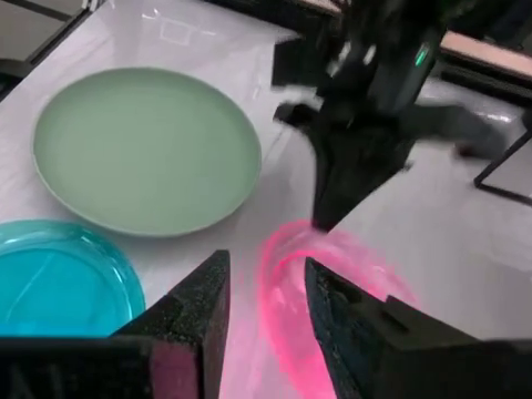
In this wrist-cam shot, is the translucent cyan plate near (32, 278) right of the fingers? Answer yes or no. no
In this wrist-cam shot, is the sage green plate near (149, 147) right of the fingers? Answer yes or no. no
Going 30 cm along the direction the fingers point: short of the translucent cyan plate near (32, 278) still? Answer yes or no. no
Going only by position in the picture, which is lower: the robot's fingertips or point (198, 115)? The robot's fingertips are lower in the picture.
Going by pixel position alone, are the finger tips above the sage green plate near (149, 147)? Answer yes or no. No.
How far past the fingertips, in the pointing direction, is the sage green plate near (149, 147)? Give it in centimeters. The sage green plate near (149, 147) is 23.8 cm ahead.
